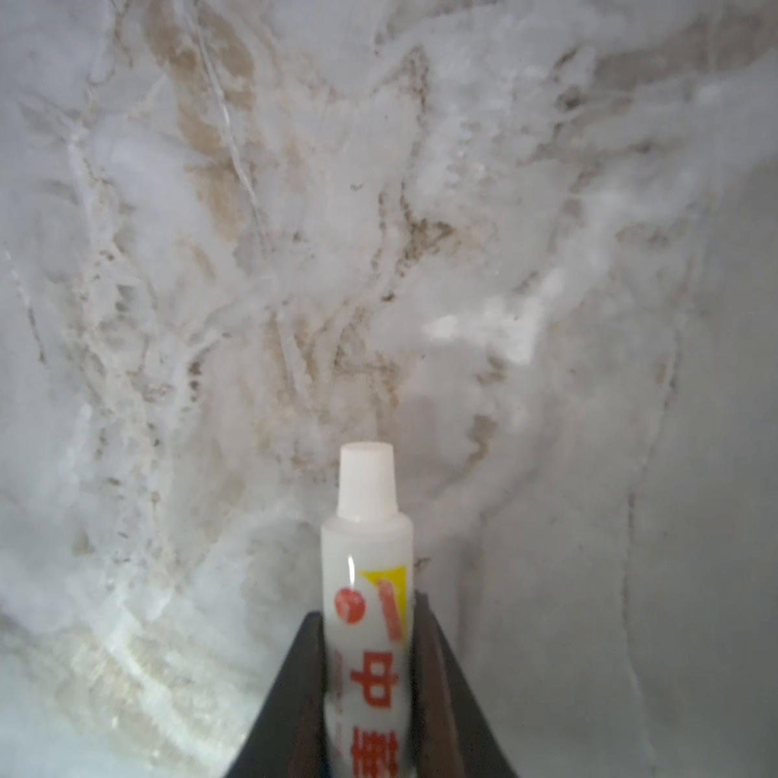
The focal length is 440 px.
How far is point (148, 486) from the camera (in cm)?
10.0
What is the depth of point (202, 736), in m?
0.10
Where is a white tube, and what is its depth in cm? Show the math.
Pixel: (376, 747)
Edge pixels: (323, 610), (410, 610)
Span in the image = 410 - 323 = 87 px
Actual span ~ 1.6 cm
Depth = focal length * actual span / span in the image = 440 * 1.6 / 87 = 8.1 cm
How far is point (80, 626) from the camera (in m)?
0.10
